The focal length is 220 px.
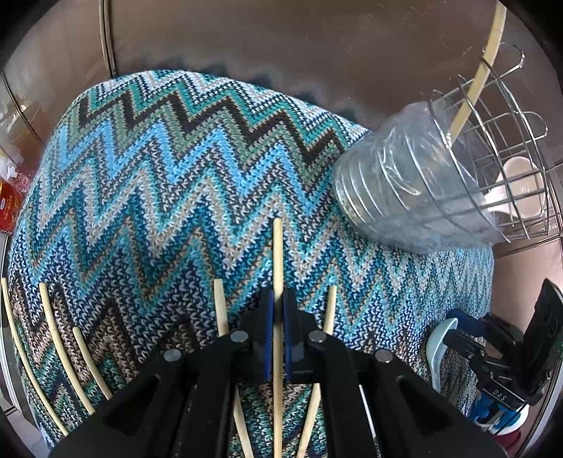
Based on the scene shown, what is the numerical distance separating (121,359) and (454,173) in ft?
0.596

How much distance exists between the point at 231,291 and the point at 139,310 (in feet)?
0.165

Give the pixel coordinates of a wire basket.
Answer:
(510, 159)

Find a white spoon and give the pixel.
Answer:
(517,183)

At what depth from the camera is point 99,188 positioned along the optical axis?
90 mm

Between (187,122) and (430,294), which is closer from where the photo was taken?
(187,122)

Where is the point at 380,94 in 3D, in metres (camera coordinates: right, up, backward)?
(0.092, 0.128, -0.148)

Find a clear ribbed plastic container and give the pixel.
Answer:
(405, 183)

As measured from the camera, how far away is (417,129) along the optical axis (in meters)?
0.078

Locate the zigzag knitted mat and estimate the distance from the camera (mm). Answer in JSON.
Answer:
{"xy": [158, 176], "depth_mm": 105}

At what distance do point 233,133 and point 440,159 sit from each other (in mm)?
121

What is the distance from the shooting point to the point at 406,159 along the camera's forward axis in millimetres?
88

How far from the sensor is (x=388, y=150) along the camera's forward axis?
98 mm

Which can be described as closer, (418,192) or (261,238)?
(418,192)

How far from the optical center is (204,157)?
4.63 inches

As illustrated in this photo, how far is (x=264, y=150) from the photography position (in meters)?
0.133

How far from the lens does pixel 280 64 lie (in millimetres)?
135

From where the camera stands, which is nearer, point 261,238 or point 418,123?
point 418,123

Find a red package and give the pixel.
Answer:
[9, 208]

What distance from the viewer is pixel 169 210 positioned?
0.342 feet

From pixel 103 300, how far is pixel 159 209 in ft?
0.192

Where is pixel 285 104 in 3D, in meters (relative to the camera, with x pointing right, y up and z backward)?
(0.005, 0.107, -0.151)
